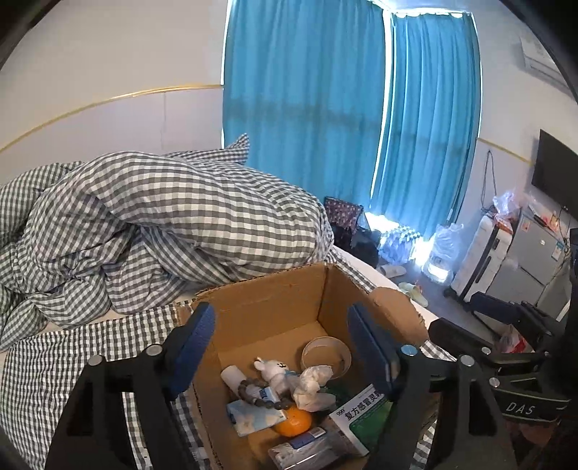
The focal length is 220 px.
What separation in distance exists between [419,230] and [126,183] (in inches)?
89.40

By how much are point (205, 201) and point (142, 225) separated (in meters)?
0.144

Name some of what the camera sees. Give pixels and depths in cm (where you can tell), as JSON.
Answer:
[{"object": "tissue packet", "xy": [253, 417], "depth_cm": 22.4}, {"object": "white rabbit plush", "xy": [274, 372], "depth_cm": 29.8}, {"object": "bunched grey checked duvet", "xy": [162, 217], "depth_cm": 29.9}, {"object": "tape roll", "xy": [327, 356], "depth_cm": 36.4}, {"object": "open cardboard box", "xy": [271, 300], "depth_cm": 35.2}, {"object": "bead bracelet", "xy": [253, 392]}]

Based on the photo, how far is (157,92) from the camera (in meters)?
0.839

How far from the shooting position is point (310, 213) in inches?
15.99

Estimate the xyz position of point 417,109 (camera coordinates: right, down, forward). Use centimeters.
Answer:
(127.4, -128.4, 148.8)

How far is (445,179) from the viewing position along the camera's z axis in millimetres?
1480

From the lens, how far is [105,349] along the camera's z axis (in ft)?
1.062

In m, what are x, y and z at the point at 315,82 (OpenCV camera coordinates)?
(0.261, -1.215, 1.308)

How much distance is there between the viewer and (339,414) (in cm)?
21.1

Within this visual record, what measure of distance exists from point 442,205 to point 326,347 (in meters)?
1.894

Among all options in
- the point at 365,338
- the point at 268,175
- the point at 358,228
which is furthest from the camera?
the point at 358,228

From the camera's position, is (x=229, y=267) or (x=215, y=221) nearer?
(x=215, y=221)

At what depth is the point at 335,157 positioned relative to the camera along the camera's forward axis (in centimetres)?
178.7

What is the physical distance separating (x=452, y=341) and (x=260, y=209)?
31.3cm

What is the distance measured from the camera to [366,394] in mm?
230

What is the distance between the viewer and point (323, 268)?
14.33 inches

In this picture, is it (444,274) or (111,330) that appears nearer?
(111,330)
